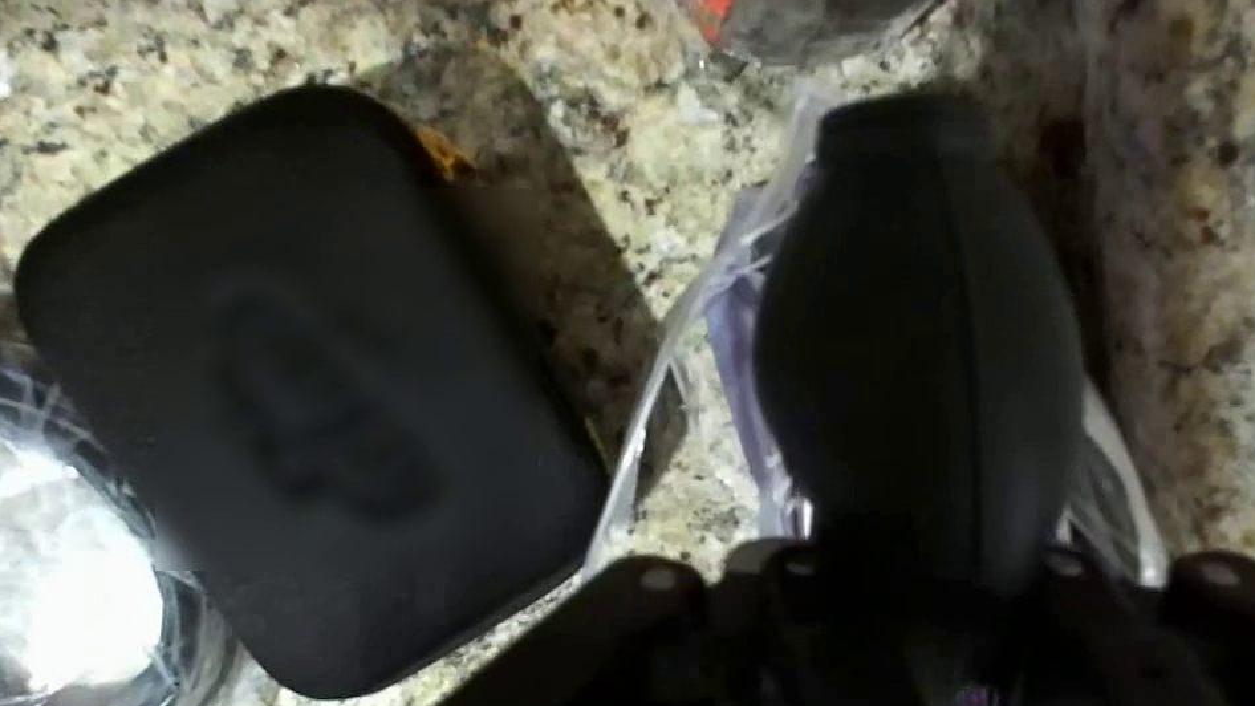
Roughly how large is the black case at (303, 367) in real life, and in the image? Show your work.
True size ~ 13.0 cm
Edge pixels: (172, 149), (465, 637)
Size in the image = sqrt((465 - 172)**2 + (637 - 149)**2) = 569 px
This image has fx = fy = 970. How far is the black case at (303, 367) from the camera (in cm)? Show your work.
Distance from the camera = focal length * true size / size in the image = 970 * 13.0 / 569 = 22.2 cm
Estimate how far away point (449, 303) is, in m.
0.22
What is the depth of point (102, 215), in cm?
21.4
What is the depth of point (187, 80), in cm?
26.2
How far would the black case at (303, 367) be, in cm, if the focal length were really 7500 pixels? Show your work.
Distance from the camera = focal length * true size / size in the image = 7500 * 13.0 / 569 = 171.4 cm
